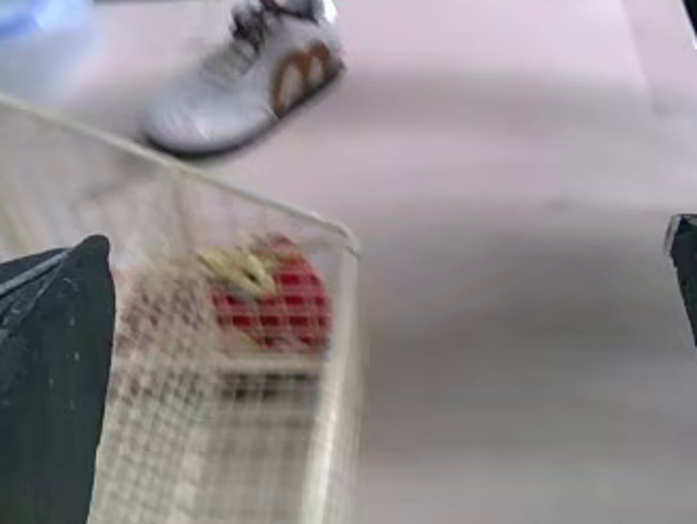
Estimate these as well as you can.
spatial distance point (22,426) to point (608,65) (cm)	57.3
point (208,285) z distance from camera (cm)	36.3
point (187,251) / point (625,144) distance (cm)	29.5
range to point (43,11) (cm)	58.5
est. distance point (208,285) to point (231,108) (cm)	21.3
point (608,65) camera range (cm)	58.3
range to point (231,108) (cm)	54.4
